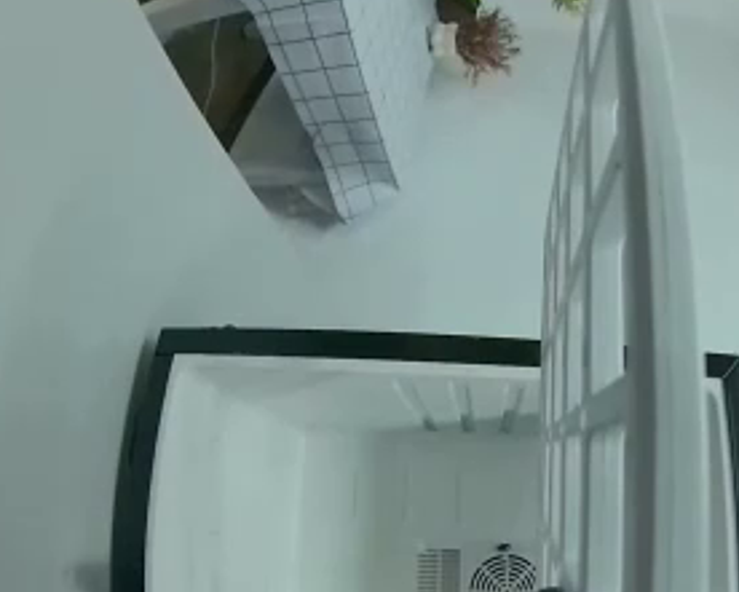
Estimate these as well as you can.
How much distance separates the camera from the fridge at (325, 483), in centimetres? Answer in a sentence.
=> From the viewpoint of this photo, the fridge at (325, 483) is 44.2 cm away.
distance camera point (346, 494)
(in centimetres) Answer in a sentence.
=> Relative to the camera, point (346, 494) sits at a depth of 43.1 cm.
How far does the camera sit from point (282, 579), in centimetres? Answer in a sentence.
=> From where the picture was taken, point (282, 579) is about 37.9 cm away.
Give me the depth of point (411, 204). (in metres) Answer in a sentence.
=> The camera is separated from point (411, 204) by 1.083 m.
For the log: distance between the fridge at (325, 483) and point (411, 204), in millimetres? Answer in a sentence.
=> The segment joining the fridge at (325, 483) and point (411, 204) has a length of 790 mm.
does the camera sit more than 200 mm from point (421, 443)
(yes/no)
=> Yes.
